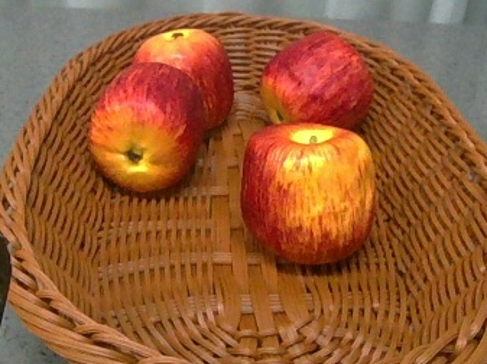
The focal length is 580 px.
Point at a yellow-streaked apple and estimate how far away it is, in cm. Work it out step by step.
Position in the image: (148, 117)
Opposite edges: (136, 191), (157, 64)
Size in the image = sqrt((157 - 136)^2 + (191 - 64)^2) = 129 px
Actual size: about 7.4 cm
Distance = focal length * actual size / size in the image = 580 * 7.4 / 129 = 33.3 cm
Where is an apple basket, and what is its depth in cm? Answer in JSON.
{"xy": [259, 356], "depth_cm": 24.8}
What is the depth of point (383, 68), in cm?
39.0
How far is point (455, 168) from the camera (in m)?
0.293
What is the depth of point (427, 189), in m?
0.308
